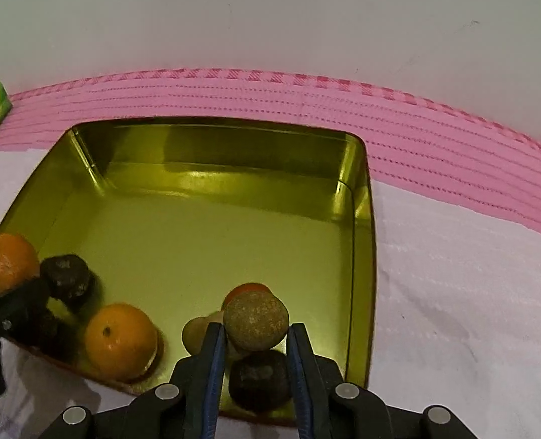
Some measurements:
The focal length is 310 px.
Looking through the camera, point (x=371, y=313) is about 0.122 metres away.
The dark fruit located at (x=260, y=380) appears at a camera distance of 0.125 metres.
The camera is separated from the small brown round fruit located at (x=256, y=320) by 0.106 metres.
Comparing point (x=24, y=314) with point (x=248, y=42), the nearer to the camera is point (x=24, y=314).
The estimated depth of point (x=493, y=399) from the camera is 0.134 metres.
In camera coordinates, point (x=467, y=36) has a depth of 0.244 metres.
